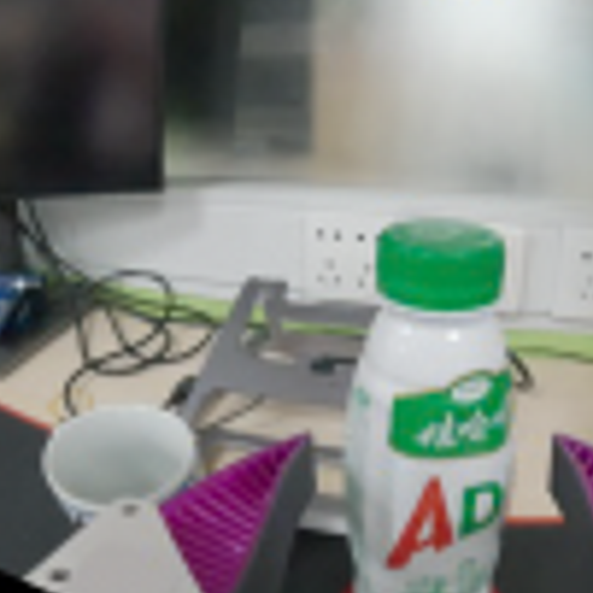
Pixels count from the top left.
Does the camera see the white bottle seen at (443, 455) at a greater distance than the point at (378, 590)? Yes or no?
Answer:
no
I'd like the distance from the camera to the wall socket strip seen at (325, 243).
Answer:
About 476 mm from the camera.
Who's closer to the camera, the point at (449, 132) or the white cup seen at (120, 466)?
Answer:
The white cup seen at (120, 466), by the look of it.
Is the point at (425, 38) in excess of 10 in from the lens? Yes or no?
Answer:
yes
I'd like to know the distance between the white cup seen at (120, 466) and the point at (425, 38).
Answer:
I'd say 416 mm.
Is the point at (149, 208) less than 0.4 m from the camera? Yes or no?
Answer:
no
